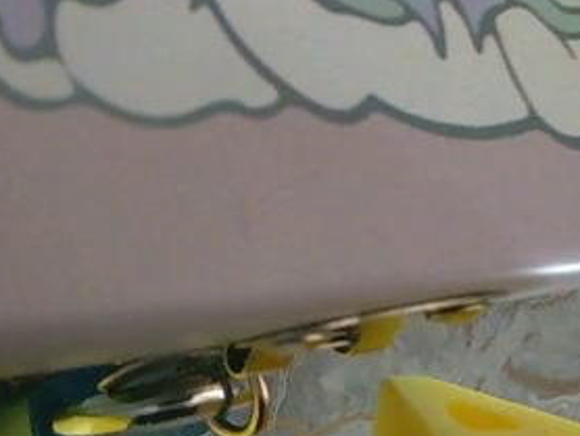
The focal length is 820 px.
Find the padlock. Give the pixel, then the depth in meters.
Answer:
(155,403), 0.085 meters

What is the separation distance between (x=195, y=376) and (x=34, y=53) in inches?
1.93

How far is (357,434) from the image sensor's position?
139mm

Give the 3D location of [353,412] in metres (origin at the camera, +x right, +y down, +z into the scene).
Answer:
(0.010, 0.031, 0.139)

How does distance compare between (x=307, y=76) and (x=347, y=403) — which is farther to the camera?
(x=347, y=403)

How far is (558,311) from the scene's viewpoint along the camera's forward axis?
0.590 ft

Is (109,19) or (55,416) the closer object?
(109,19)

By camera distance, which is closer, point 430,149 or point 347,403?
point 430,149

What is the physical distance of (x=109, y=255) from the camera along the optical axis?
44 mm

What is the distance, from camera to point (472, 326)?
0.163 meters

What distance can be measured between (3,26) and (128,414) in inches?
2.14

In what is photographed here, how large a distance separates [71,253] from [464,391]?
58 millimetres

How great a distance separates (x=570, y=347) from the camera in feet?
0.586

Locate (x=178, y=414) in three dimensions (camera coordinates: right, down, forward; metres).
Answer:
(-0.012, 0.020, 0.087)

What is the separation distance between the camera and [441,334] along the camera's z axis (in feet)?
0.515

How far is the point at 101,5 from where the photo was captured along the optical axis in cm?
4.5

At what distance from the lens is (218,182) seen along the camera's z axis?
0.158 ft
